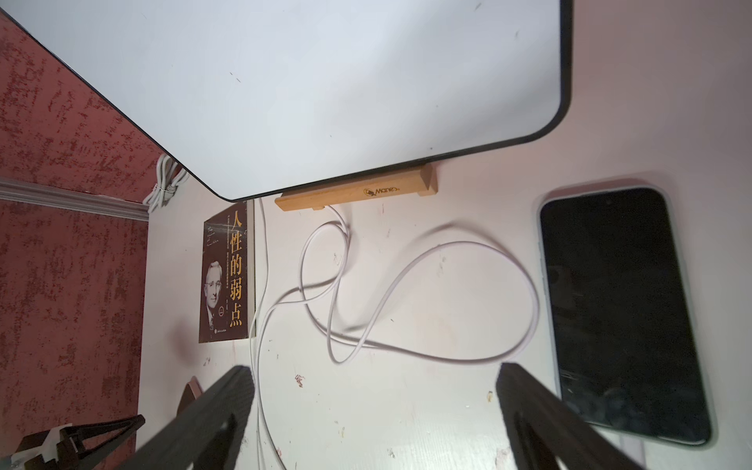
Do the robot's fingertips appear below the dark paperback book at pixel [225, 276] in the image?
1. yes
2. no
1.

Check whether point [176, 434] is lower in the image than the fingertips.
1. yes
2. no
1.

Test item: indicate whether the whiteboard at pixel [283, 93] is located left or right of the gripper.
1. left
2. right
1.

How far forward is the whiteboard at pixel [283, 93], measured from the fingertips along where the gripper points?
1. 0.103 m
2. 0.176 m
2.

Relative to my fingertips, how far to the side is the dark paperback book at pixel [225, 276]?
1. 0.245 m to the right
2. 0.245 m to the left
2.

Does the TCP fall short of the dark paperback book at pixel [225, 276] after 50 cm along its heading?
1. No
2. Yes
1.

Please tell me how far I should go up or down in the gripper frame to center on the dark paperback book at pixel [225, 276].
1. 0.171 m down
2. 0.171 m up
1.

